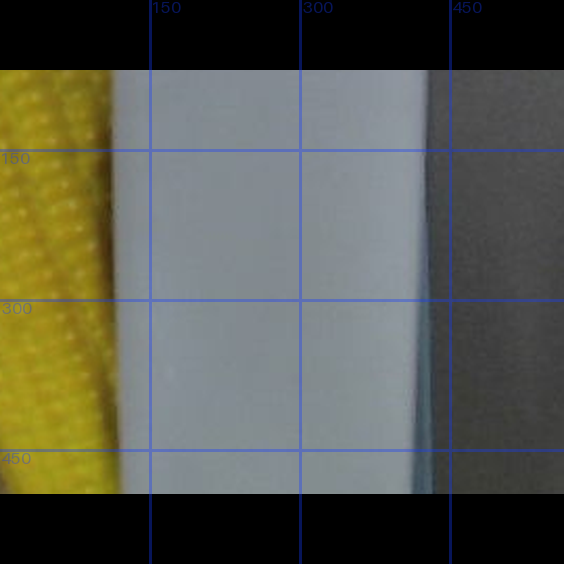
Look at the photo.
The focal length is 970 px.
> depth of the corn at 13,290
0.158 metres
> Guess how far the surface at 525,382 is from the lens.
0.215 metres
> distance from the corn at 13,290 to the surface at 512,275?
0.112 metres
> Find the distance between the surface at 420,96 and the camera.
0.123 metres
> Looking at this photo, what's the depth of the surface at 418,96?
0.123 metres
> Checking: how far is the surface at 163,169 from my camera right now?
0.115 metres
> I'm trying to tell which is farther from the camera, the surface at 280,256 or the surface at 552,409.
the surface at 552,409
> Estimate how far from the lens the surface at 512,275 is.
0.218 metres
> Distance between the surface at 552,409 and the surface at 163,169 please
0.129 metres
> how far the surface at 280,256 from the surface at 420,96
0.027 metres
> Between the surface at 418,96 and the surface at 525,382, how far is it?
0.109 metres
